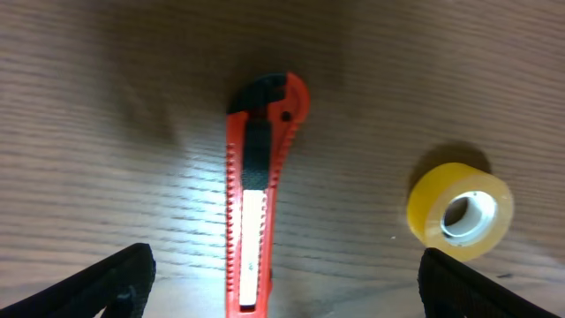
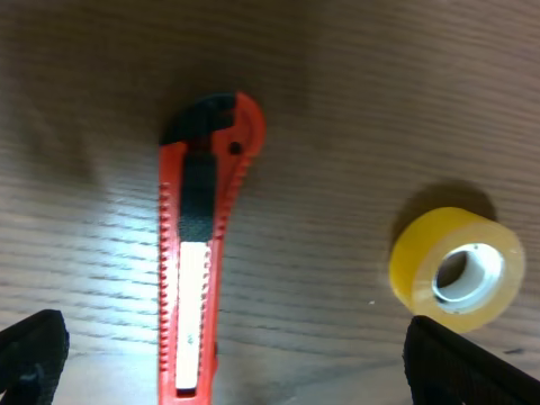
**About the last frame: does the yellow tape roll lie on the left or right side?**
right

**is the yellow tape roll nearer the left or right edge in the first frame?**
right

